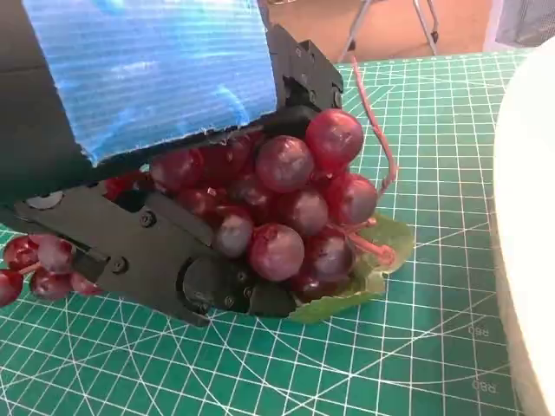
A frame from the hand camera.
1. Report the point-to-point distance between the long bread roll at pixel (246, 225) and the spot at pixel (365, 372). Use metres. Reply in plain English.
This image doesn't seem to have a long bread roll in it.
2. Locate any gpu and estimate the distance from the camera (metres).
This photo doesn't show any gpu.
3. Do you have the grapes in sight? Reply YES or NO.
YES
4. Distance of the green leaf from the lens, in metres? Reply in plain English.
The green leaf sits 0.127 m from the camera.
